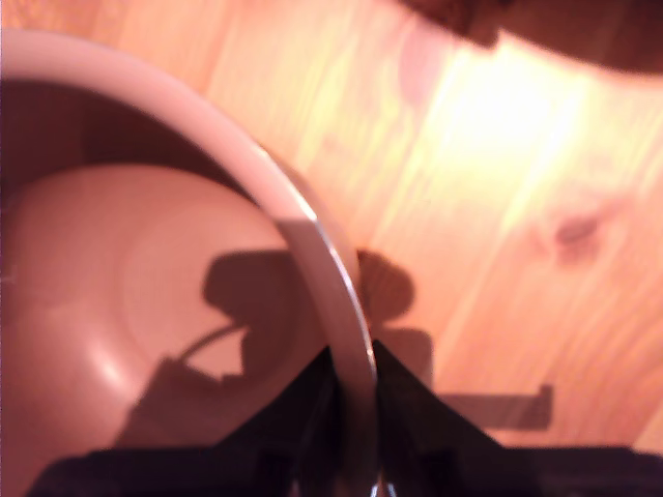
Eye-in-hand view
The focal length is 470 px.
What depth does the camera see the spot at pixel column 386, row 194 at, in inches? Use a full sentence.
The spot at pixel column 386, row 194 appears at a camera distance of 8.4 inches.
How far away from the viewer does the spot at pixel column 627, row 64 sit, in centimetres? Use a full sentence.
The estimated depth of the spot at pixel column 627, row 64 from the camera is 19.1 centimetres.
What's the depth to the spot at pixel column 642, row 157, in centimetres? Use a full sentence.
From the lens, the spot at pixel column 642, row 157 is about 19.5 centimetres away.
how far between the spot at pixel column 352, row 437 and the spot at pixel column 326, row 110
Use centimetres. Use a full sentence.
The estimated distance from the spot at pixel column 326, row 110 to the spot at pixel column 352, row 437 is 14.8 centimetres.
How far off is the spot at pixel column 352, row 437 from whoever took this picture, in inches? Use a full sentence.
The range from the camera to the spot at pixel column 352, row 437 is 4.3 inches.
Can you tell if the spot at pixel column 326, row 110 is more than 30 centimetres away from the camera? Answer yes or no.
no
